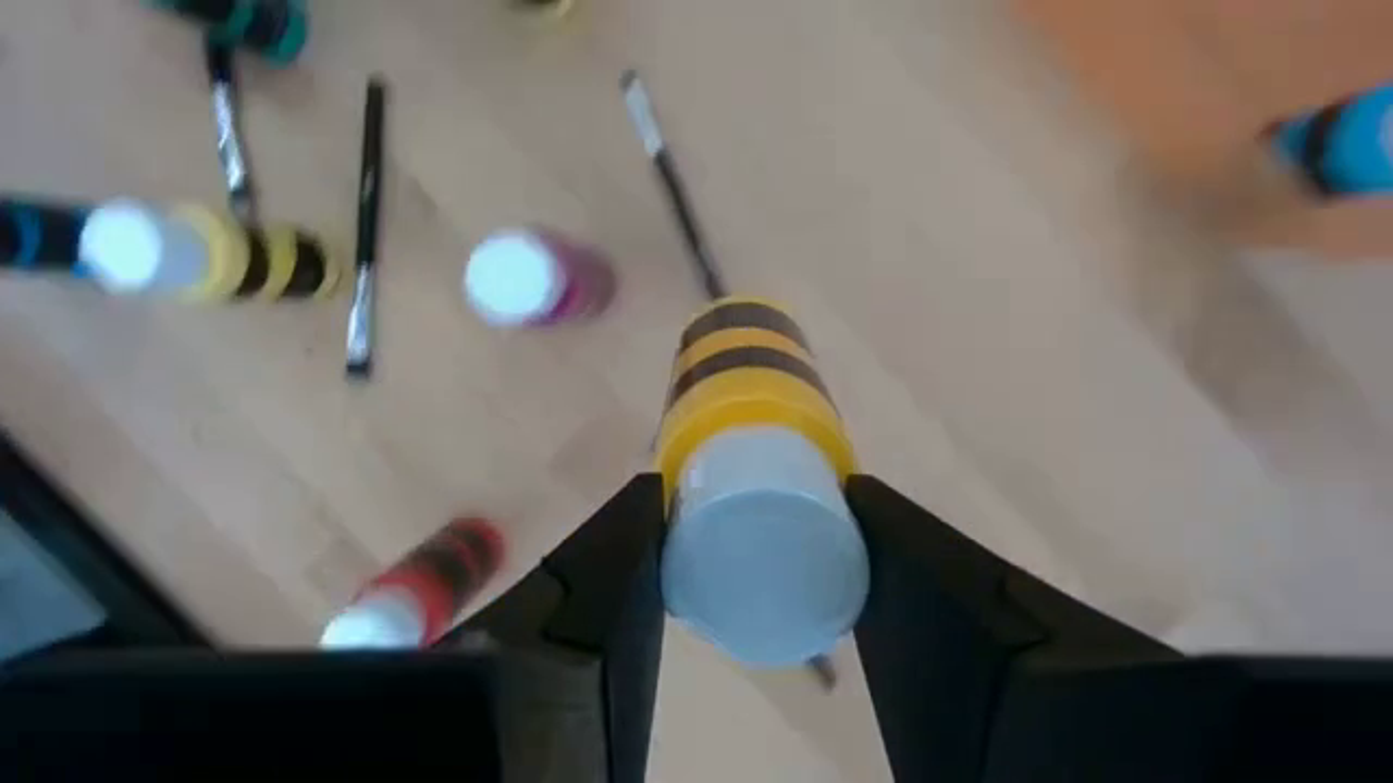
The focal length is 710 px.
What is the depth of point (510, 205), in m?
0.314
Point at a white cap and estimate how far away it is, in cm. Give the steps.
Position in the image: (514, 275)
Endpoints: (472, 307), (552, 254)
Size in pixels = √((552 − 472)² + (307 − 254)²) = 96 px
True size ≈ 3.0 cm
Distance = focal length × true size ÷ size in pixels = 710 × 3.0 ÷ 96 = 22.2 cm
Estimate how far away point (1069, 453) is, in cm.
31.0
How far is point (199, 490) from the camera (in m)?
0.340
